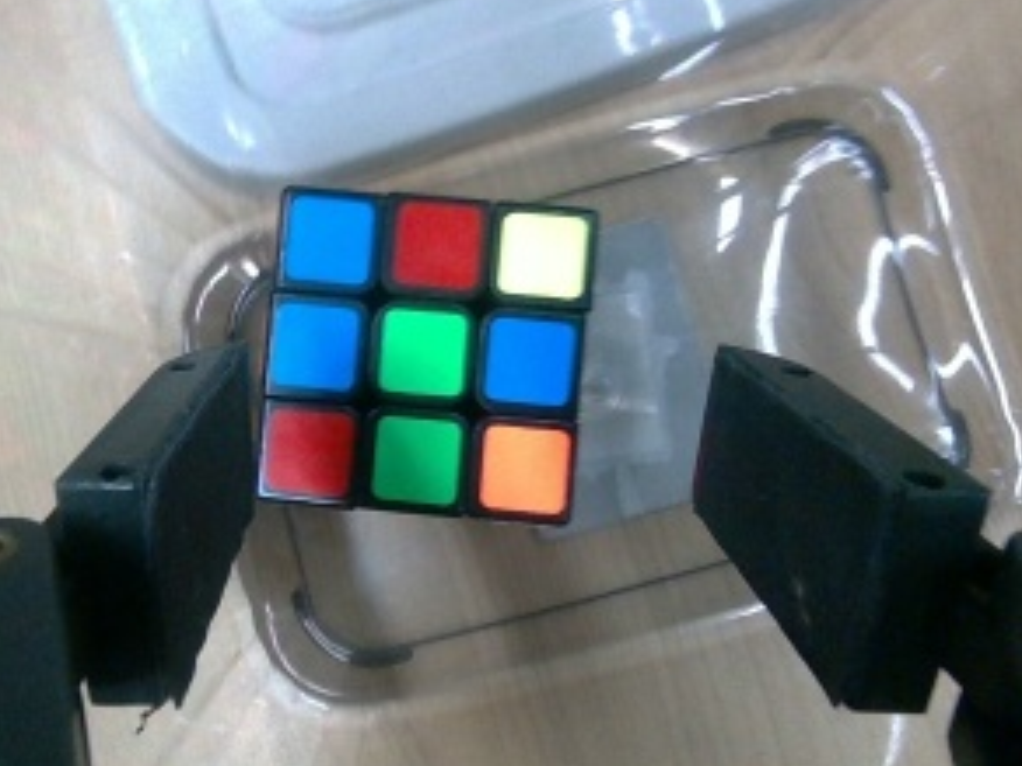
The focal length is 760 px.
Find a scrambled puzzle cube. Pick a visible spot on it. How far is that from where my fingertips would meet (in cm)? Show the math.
Where the fingertips would meet: pixel (461, 407), depth ~ 11.2 cm
Scrambled puzzle cube: pixel (425, 355), depth ~ 13.3 cm
Forward = object depth - fingertip depth = 13.3 - 11.2 = 2.1 cm
Right of the fingertips ~ -0.5 cm
Down from the fingertips ~ -0.8 cm
Total distance = sqrt(forward**2 + right**2 + down**2) = sqrt(2.1**2 + (-0.5)**2 + (-0.8)**2) = 2.3 cm
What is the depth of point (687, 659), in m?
0.190
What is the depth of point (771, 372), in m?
0.098
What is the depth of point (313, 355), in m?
0.128
